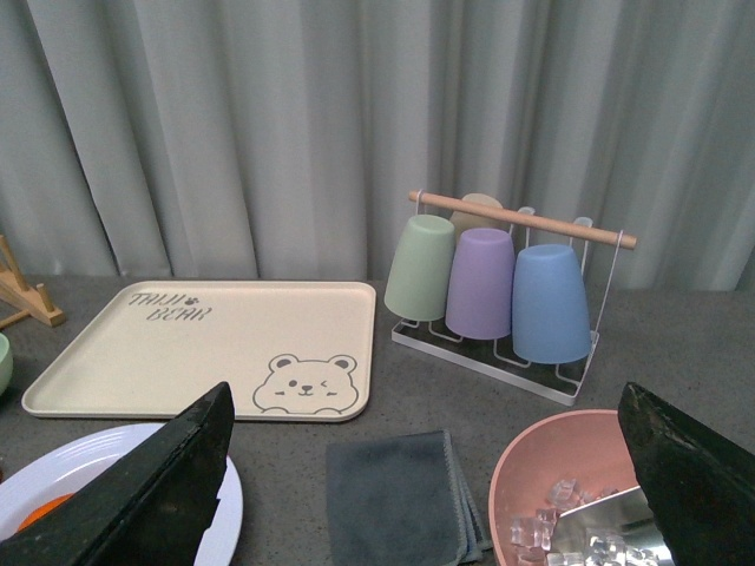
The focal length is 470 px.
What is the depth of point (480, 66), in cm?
61.6
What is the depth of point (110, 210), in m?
0.69
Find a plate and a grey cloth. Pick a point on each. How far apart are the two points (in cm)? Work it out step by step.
Plate: pixel (64, 471), depth ≈ 41.1 cm
Grey cloth: pixel (402, 507), depth ≈ 39.5 cm
Gap in the image plane ≈ 29.9 cm
Depth gap = 41.1 − 39.5 = 1.6 cm
Distance = √(gap in the image plane² + depth gap²) = √(29.9² + 1.6²) = 29.9 cm
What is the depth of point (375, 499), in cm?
40.3
